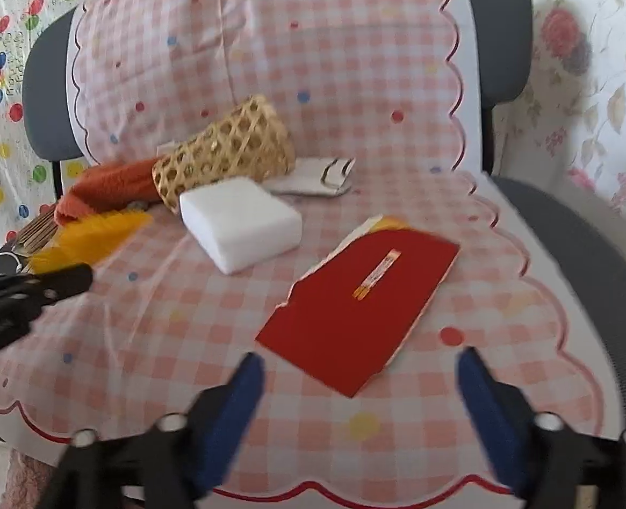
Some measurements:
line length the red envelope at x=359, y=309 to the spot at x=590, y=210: 52.3 cm
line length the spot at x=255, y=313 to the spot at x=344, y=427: 9.3 cm
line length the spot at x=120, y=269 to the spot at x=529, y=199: 40.4 cm
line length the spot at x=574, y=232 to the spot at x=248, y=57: 40.0 cm
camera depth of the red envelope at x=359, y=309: 19.4 cm
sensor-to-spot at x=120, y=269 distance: 24.9 cm
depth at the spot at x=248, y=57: 34.0 cm
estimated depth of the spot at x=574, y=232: 23.9 cm
